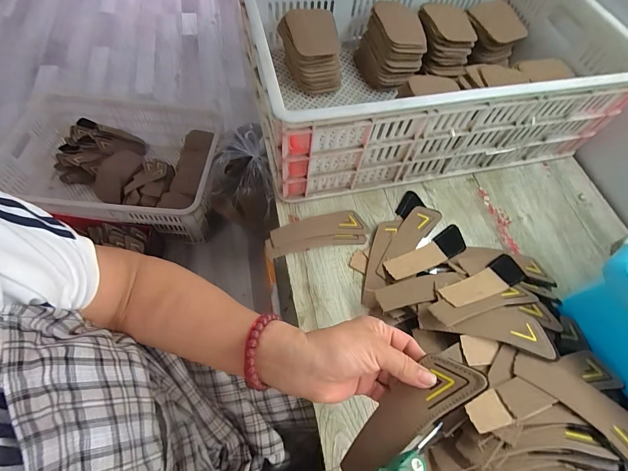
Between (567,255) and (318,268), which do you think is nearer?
(318,268)

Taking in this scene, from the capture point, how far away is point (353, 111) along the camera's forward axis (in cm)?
39.6

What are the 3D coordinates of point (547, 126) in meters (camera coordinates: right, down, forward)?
(0.391, -0.183, 0.549)

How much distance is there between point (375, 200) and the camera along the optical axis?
1.866 ft

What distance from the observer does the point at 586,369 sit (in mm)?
392

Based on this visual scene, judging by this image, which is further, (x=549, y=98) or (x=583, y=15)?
(x=583, y=15)

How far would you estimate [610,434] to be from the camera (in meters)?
0.353

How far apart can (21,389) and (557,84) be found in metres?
0.634

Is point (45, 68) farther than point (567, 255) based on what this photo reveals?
Yes

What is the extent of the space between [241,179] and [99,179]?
1.997 feet

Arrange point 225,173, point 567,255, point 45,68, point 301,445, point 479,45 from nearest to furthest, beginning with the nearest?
point 301,445, point 567,255, point 479,45, point 225,173, point 45,68

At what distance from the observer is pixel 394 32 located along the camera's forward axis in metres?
0.761

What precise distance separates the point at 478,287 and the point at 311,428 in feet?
0.974

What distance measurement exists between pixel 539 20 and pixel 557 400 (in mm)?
738

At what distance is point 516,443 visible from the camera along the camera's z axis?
1.161 ft

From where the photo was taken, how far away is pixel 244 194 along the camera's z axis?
3.126ft

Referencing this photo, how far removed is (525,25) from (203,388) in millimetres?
933

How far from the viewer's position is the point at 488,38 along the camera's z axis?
0.720 meters

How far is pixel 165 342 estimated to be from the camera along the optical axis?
0.307 metres

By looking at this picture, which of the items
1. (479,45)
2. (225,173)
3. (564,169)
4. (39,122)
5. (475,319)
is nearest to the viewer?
(475,319)

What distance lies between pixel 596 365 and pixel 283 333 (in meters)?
0.395

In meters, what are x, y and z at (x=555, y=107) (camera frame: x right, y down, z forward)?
(0.378, -0.200, 0.513)

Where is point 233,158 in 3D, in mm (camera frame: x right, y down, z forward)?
(-240, -230, 978)
